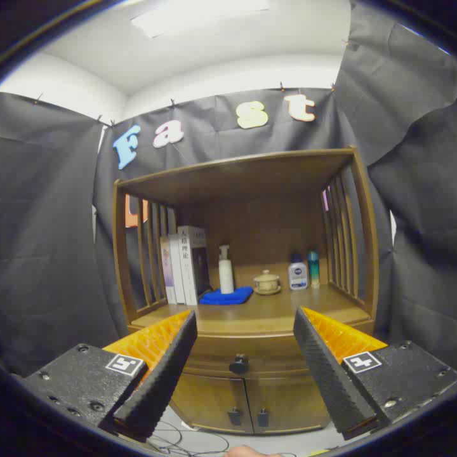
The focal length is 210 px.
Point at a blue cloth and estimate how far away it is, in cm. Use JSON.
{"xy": [212, 299], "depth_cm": 57.1}
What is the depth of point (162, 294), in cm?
57.6
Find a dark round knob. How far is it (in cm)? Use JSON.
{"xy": [238, 367], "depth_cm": 29.3}
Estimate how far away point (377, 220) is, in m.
0.915
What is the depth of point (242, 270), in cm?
71.3
